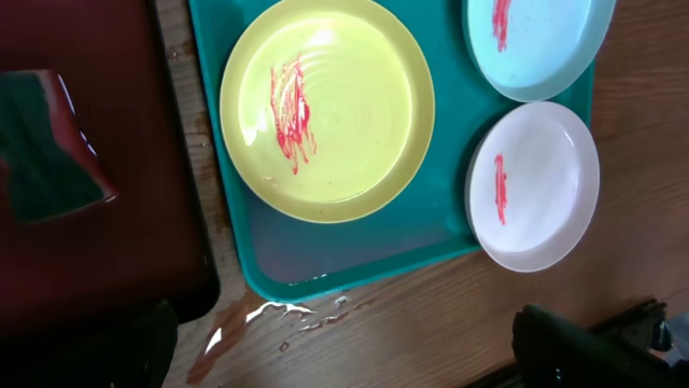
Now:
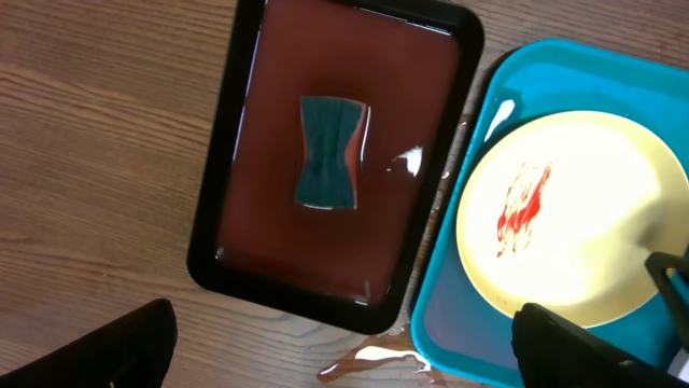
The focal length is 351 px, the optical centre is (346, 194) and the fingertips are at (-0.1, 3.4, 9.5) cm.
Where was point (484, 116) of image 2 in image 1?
[203, 36]
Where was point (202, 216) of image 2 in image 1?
out of view
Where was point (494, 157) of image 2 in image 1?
[237, 74]
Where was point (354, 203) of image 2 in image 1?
[104, 192]
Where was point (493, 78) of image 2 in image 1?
out of view
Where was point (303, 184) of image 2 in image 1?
[16, 200]
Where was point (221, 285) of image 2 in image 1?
out of view
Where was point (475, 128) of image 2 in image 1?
[199, 53]
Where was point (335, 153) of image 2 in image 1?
[37, 144]
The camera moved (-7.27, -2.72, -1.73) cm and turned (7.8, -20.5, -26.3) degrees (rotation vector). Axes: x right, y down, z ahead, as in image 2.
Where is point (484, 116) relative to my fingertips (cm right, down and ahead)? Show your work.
In image 1: (203, 36)
Lens distortion: small
Corrected for the turn = (203, 36) rotated by (-7.8, 20.5, 26.3) degrees = (401, 80)
Disparity in x = 401 - 484 = -83 px
Pixels from centre = 401 - 346 = 55 px
Depth = (focal length * move right - pixels from centre * move ahead) / disparity = (351 * (-7.27) - 55 * (-1.73)) / (-83) = (-2551.77 - (-95.15)) / (-83) = -2456.62 / (-83) = 29.6 cm
Right of the camera ≈ 11.8 cm
Down from the camera ≈ -6.6 cm
Offset = (right, down, depth) - fingertips = (11.8, -6.6, 29.6) - (-0.1, 3.4, 9.5) = (11.9, -10.0, 20.1) cm
Between the fingers? no
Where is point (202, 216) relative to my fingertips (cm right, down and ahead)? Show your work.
In image 1: out of view, so can't triangulate
Depth ≈ 30.8 cm
Right of the camera = (x - centre x) * depth / focal length = (202 - 346) * 30.8 / 351 = -12.6 cm
Down from the camera = (y - centre y) * depth / focal length = (216 - 194) * 30.8 / 351 = 1.9 cm
Offset = (right, down, depth) - fingertips = (-12.6, 1.9, 30.8) - (-0.1, 3.4, 9.5) = (-12.5, -1.5, 21.3) cm
Between the fingers? no
